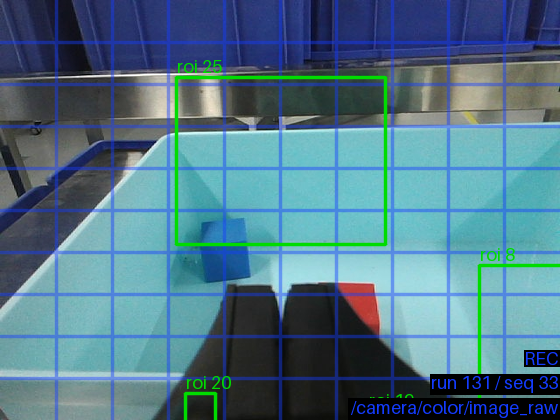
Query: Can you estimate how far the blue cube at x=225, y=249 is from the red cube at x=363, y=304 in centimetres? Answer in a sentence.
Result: The direct distance between the red cube at x=363, y=304 and the blue cube at x=225, y=249 works out to 11.3 cm.
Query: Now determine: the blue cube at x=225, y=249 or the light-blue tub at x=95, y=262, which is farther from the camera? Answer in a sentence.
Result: In this photo, of the blue cube at x=225, y=249 and the light-blue tub at x=95, y=262, the more distant one is the blue cube.
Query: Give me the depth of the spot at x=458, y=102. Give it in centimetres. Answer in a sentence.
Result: The picture puts the spot at x=458, y=102 at a depth of 55.9 cm.
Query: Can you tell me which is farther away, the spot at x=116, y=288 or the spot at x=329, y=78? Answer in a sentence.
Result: Looking at the spot at x=116, y=288 and the spot at x=329, y=78, the one further back is the spot at x=329, y=78.
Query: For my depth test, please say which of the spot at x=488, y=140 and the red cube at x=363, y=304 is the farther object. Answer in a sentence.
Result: Comparing how far the spot at x=488, y=140 and the red cube at x=363, y=304 are from the camera, the farther is the spot at x=488, y=140.
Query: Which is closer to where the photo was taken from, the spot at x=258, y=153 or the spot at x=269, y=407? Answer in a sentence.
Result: For the spot at x=258, y=153 versus the spot at x=269, y=407, closer to the camera is the spot at x=269, y=407.
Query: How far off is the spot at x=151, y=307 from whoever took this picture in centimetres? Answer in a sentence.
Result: The spot at x=151, y=307 appears at a camera distance of 29.0 cm.
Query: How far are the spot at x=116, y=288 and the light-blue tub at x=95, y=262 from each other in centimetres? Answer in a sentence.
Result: As the crow flies, the spot at x=116, y=288 to the light-blue tub at x=95, y=262 is 2.6 cm.
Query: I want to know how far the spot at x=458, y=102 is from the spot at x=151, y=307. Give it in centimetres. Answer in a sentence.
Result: In the real scene, the spot at x=458, y=102 and the spot at x=151, y=307 are separated by 45.5 cm, point to point.
